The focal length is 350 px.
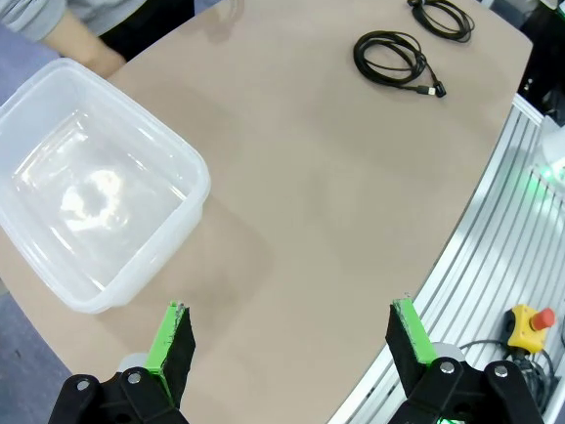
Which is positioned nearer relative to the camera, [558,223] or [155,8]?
[155,8]

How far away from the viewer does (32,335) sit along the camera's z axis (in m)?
1.15

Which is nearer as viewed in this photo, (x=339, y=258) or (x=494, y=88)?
(x=339, y=258)

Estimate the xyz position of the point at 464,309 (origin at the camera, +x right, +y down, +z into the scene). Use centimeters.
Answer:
(34.1, 18.2, 58.7)

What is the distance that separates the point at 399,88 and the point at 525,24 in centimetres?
189.9

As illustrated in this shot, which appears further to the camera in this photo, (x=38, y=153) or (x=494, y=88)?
(x=494, y=88)

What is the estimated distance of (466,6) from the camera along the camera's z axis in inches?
28.84

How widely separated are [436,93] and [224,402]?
59.4 cm

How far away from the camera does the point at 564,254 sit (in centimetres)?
65.2

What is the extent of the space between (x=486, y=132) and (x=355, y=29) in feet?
1.05

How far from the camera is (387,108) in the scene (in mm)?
556

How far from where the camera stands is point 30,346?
113.0 centimetres

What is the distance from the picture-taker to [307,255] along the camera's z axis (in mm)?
452

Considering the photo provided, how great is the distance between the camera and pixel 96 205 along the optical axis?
444 mm

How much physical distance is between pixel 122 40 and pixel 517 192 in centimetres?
92.8

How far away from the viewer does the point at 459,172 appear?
1.720 feet

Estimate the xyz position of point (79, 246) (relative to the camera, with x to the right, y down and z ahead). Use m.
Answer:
(-0.272, 0.045, 0.420)
